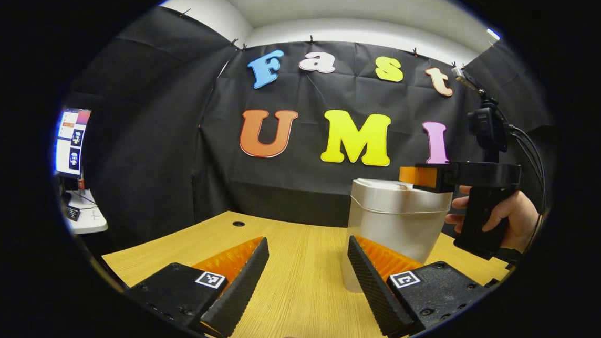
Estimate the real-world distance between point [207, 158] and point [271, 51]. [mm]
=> ~879 mm
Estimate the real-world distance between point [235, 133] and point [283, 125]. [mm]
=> ~258 mm
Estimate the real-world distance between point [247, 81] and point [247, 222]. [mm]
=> ~884 mm
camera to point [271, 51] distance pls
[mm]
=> ~851 mm
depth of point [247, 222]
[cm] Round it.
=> ~66 cm
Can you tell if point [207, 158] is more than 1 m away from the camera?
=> no
